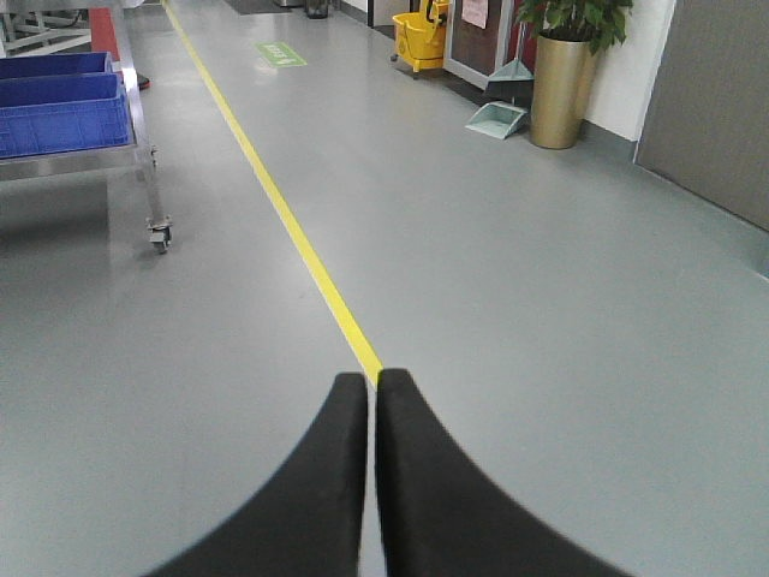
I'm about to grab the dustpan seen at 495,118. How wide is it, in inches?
11.0 in

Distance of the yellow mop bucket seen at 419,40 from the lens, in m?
3.921 m

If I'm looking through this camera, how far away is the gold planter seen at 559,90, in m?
2.846 m

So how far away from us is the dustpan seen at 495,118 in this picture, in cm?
325.4 cm

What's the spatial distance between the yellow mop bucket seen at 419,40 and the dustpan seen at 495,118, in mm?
1014 mm

